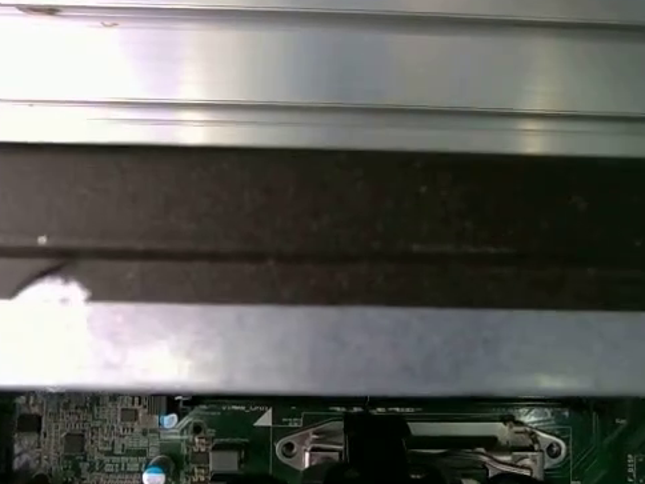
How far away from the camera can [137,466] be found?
186 millimetres

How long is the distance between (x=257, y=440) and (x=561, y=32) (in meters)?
0.206

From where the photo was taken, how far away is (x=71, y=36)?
0.732 ft

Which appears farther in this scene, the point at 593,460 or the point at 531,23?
the point at 531,23

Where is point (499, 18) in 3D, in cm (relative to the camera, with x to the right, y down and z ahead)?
(7.5, -9.5, 21.7)

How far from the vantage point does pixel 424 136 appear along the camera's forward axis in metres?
0.228

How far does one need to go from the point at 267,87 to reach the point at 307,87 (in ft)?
0.056

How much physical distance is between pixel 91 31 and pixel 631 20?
9.06 inches

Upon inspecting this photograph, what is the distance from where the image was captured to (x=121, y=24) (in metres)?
0.222

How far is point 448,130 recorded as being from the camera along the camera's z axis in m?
0.228

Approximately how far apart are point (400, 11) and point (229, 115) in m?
0.085

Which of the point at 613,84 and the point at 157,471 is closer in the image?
the point at 157,471

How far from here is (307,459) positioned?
182 mm

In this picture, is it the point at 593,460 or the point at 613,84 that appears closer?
the point at 593,460

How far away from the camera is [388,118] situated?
22.8 centimetres

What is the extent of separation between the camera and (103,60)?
0.224m

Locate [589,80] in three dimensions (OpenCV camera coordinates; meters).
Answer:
(0.116, -0.070, 0.222)
